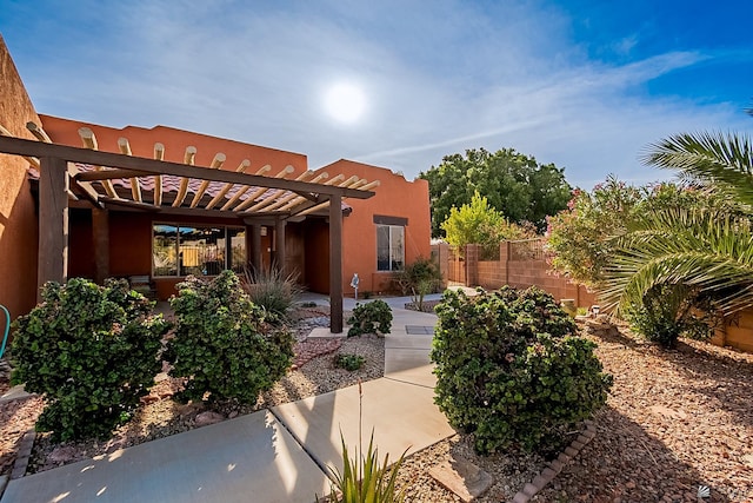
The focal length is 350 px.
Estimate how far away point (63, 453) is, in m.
2.53
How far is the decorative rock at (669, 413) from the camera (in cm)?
321.3
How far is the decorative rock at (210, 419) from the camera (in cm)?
308.4
